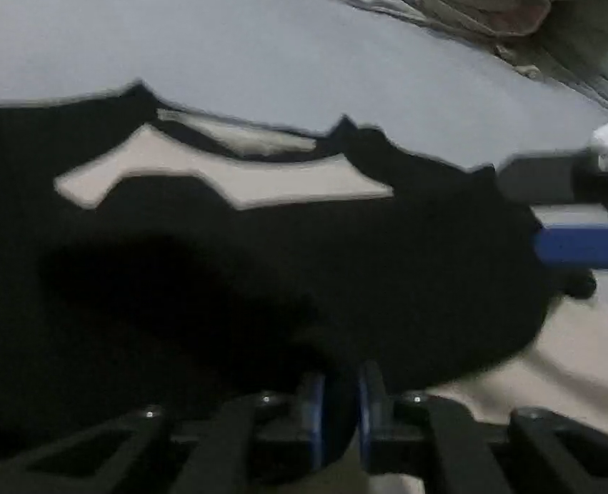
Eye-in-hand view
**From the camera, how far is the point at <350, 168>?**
The point at <350, 168> sits about 329 mm away.

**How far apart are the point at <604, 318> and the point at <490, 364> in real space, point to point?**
Roughly 114 mm.

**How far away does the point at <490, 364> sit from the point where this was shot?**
Roughly 211 mm from the viewpoint.

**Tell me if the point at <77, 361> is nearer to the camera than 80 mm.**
no

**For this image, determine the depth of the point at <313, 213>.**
262 mm, roughly.

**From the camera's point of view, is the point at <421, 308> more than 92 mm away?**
yes

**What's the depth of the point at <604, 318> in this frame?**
Roughly 273 mm.

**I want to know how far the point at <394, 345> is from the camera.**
It's 198 mm away.

